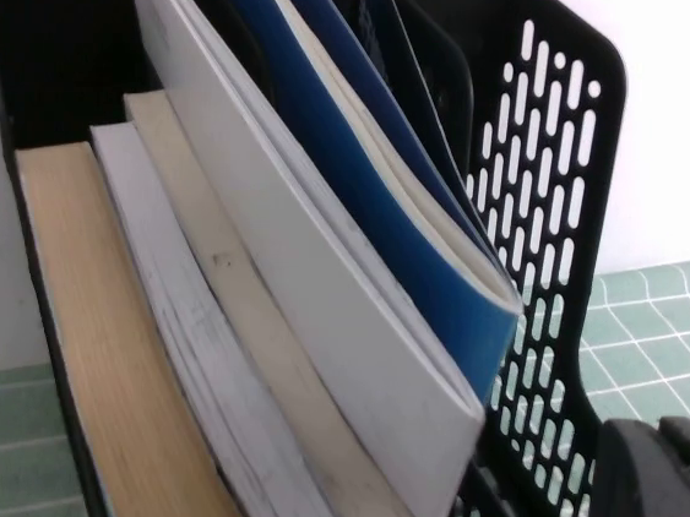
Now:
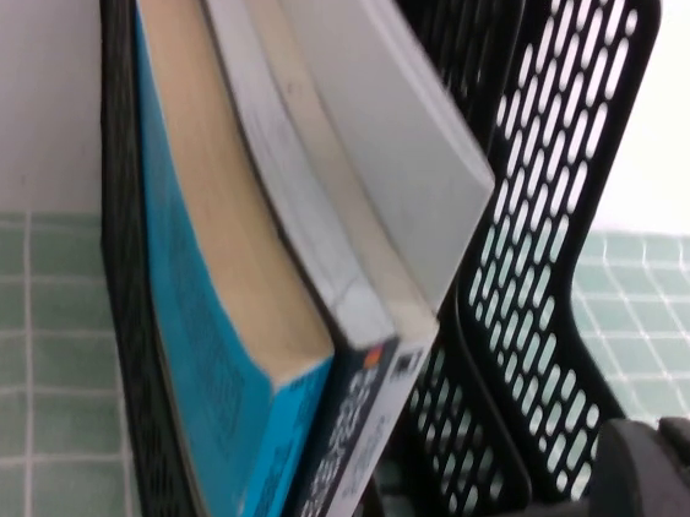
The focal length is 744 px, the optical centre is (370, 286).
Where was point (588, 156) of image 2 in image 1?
[572, 227]
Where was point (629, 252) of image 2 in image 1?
[631, 293]
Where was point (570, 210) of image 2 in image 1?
[563, 283]
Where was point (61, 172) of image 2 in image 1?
[1, 326]
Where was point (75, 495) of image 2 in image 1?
out of view
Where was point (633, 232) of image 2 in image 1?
[630, 265]
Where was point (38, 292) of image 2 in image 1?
out of view
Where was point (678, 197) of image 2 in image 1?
[671, 223]
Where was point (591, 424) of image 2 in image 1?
hidden
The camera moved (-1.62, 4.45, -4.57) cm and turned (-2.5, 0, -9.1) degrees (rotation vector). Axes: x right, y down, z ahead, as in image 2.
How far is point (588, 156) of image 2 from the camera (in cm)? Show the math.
In image 1: (572, 227)
Lens distortion: small
Corrected for the turn = (572, 227) rotated by (2.5, 0, 9.1) degrees = (582, 227)
Disparity in y = 227 - 156 = 71 px
Pixels from centre = 227 - 286 = -59 px
Depth = (focal length * move down - pixels from centre * move ahead) / disparity = (744 * 4.45 - (-59) * (-4.57)) / 71 = (3310.8 - 269.63) / 71 = 3041.17 / 71 = 42.8 cm
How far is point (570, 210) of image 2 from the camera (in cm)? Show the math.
In image 1: (563, 283)
Lens distortion: small
Corrected for the turn = (563, 283) rotated by (2.5, 0, 9.1) degrees = (564, 281)
Disparity in y = 281 - 210 = 71 px
Pixels from centre = 281 - 286 = -5 px
Depth = (focal length * move down - pixels from centre * move ahead) / disparity = (744 * 4.45 - (-5) * (-4.57)) / 71 = (3310.8 - 22.85) / 71 = 3287.95 / 71 = 46.3 cm
